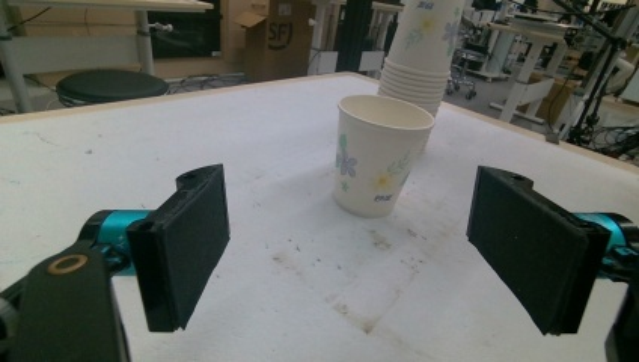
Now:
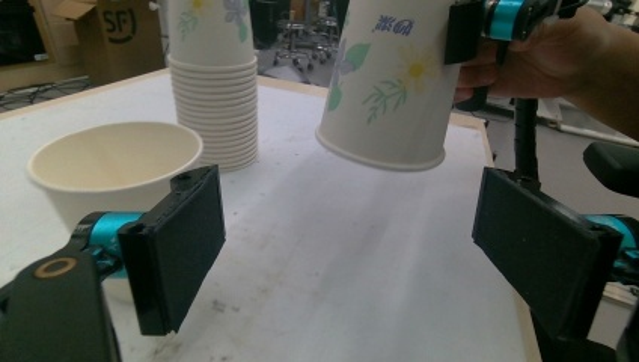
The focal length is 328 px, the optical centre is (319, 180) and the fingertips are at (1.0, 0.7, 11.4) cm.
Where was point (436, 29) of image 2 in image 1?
out of view
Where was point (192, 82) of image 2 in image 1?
[401, 80]
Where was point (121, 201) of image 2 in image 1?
[391, 139]
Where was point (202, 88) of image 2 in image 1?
[408, 86]
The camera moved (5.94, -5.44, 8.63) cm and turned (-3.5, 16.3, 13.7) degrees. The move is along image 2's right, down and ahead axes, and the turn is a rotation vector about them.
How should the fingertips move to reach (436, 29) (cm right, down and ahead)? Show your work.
Match in image 1: out of view, so can't triangulate
Depth by eye ≈ 12.7 cm
Right of the camera = (x - centre x) × depth / focal length = (436 - 319) × 12.7 / 328 = 4.5 cm
Down from the camera = (y - centre y) × depth / focal length = (29 - 180) × 12.7 / 328 = -5.8 cm
From the fingertips = (right, down, depth) - fingertips = (4.5, -5.8, 12.7) - (1.0, 0.7, 11.4) = (3.5, -6.5, 1.3) cm
Between the fingers? no
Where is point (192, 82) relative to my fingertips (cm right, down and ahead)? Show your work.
Match in image 1: (401, 80)
Lens distortion: small
With the camera's turn undone = (401, 80) rotated by (3.5, -16.3, -13.7) degrees = (279, 54)
Parallax in x = 279 - 192 = 87 px
Pixels from centre = 279 - 319 = -40 px
Depth = (focal length × move right - pixels from centre × move ahead) / parallax = (328 × 5.94 - (-40) × 8.63) / 87 = (1948.32 - (-345.2)) / 87 = 2293.52 / 87 = 26.4 cm
Right of the camera = (x - centre x) × depth / focal length = (192 - 319) × 26.4 / 328 = -10.2 cm
Down from the camera = (y - centre y) × depth / focal length = (82 - 180) × 26.4 / 328 = -7.9 cm
From the fingertips = (right, down, depth) - fingertips = (-10.2, -7.9, 26.4) - (1.0, 0.7, 11.4) = (-11.2, -8.6, 15.0) cm
Between the fingers? no
